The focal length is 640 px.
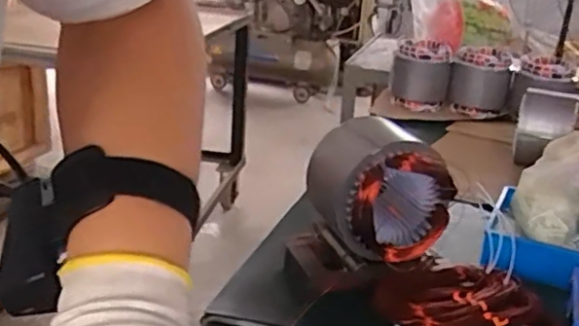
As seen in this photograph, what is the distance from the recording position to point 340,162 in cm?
79.3

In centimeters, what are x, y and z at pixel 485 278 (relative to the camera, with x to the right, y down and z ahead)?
(24.7, 14.6, 77.4)

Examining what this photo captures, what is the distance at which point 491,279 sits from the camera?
766 millimetres

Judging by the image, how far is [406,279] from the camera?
0.759 m

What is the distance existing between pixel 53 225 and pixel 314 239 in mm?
553

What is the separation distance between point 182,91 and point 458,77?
139.5 centimetres

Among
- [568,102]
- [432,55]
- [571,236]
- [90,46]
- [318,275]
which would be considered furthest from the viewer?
[432,55]

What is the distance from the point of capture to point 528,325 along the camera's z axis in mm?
740

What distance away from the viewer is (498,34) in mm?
1957

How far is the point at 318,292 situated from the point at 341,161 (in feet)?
0.540

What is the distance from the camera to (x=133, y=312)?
28.1cm

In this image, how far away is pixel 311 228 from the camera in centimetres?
88.3

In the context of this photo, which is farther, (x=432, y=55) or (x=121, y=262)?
(x=432, y=55)

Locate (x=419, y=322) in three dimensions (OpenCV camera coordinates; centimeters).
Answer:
(14.5, 17.7, 68.6)

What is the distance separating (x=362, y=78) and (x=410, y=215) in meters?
1.210

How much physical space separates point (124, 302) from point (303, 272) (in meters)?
0.542

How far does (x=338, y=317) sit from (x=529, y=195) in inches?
13.92

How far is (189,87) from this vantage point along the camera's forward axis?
373 mm

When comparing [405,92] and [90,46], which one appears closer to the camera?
[90,46]

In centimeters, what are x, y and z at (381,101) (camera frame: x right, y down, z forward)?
(26.9, -17.5, 181.7)

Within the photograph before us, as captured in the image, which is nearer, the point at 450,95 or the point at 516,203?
the point at 516,203

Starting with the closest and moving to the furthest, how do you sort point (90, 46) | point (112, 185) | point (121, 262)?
point (121, 262) < point (112, 185) < point (90, 46)

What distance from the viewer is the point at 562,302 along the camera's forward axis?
2.638 ft
